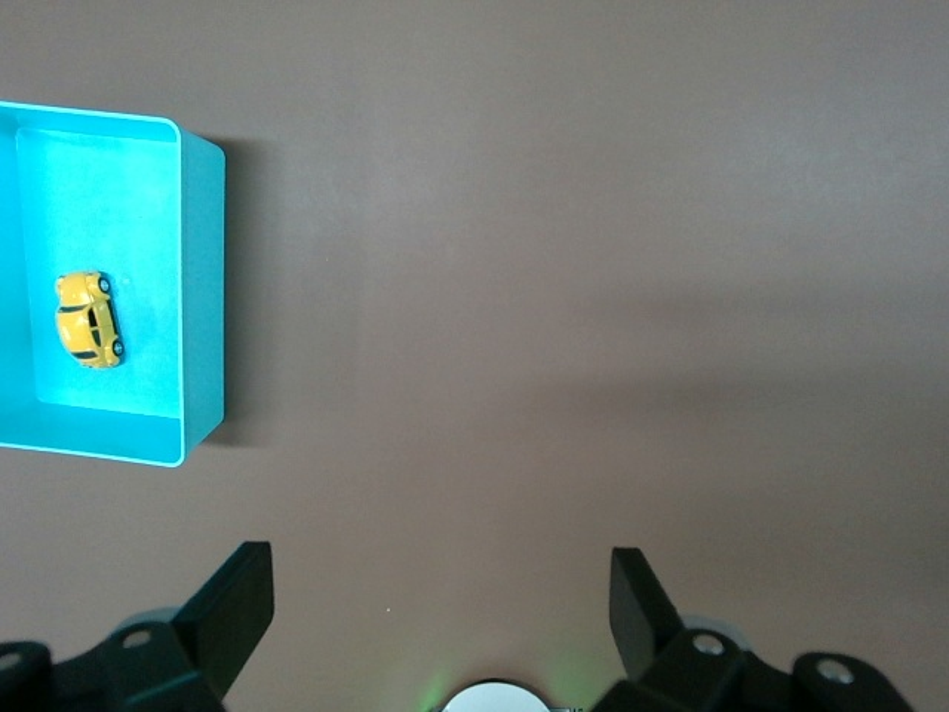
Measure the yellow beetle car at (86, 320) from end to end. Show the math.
Physical size ~ 10.0 cm
Opposite edges: (76, 273), (97, 366)
Size in pixels = sqrt((97 - 76)**2 + (366 - 273)**2) = 95 px
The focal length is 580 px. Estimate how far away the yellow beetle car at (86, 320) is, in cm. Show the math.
Depth = focal length * physical size / size in pixels = 580 * 10.0 / 95 = 61.1 cm
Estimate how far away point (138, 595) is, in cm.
70.8
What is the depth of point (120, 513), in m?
0.684
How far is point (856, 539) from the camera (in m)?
0.645
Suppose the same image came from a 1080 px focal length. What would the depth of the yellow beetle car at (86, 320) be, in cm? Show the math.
Depth = focal length * physical size / size in pixels = 1080 * 10.0 / 95 = 113.7 cm
